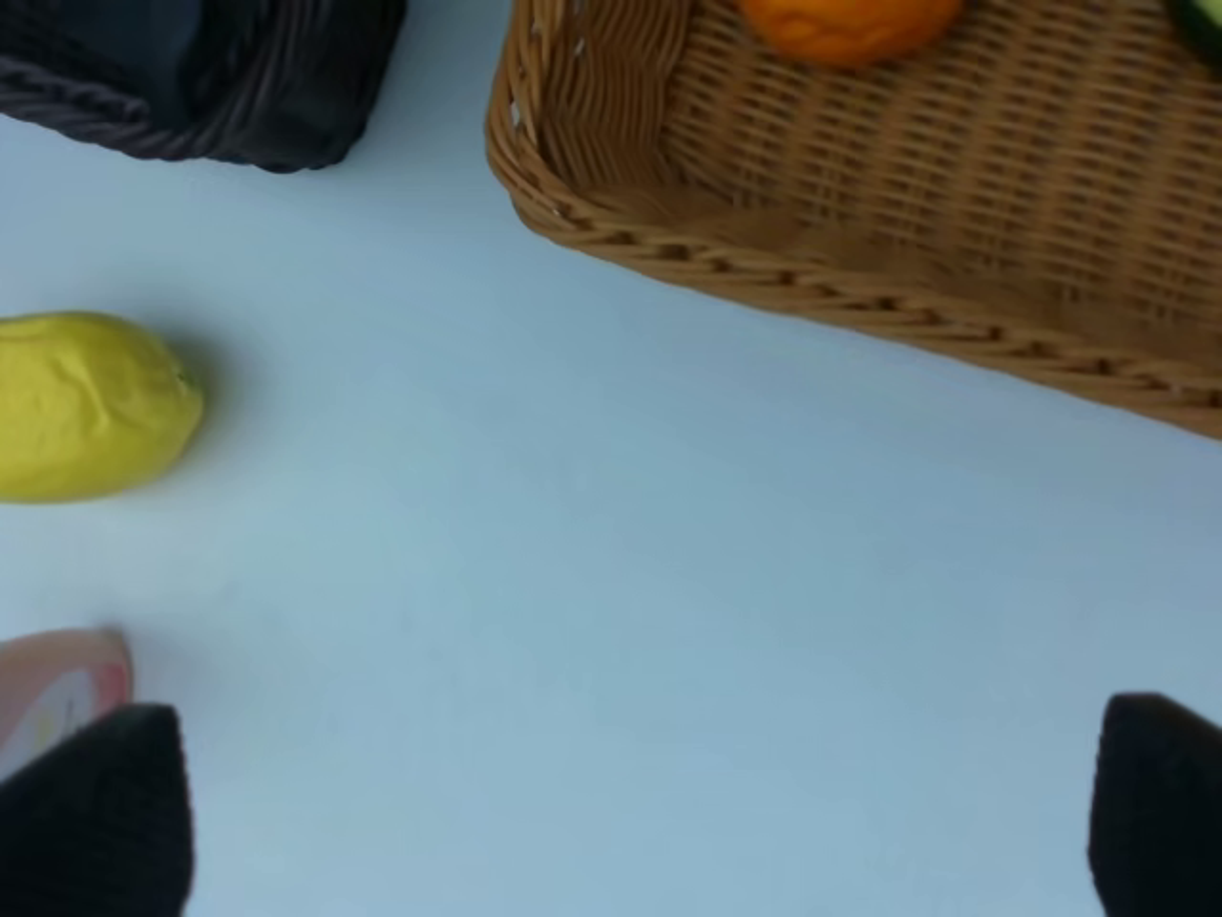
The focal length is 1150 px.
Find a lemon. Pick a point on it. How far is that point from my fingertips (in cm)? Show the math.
Where the fingertips would meet: pixel (656, 763), depth ≈ 12.0 cm
Lemon: pixel (100, 405), depth ≈ 34.0 cm
Forward = object depth - fingertip depth = 34.0 - 12.0 = 22.0 cm
Right of the fingertips ≈ -15.4 cm
Down from the fingertips ≈ -4.9 cm
Distance = √(forward² + right² + down²) = √(22.0² + (-15.4)² + (-4.9)²) = 27.3 cm
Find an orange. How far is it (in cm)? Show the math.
Position in the image: (837, 33)
Edges: (760, 34), (940, 34)
Size in pixels = 940 - 760 = 180 px
True size ≈ 4.7 cm
Distance = focal length × true size / size in pixels = 1150 × 4.7 / 180 = 30.0 cm
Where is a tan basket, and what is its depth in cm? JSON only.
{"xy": [999, 201], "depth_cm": 32.2}
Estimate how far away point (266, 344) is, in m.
0.382
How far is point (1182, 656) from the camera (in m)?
0.318
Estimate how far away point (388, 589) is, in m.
0.369
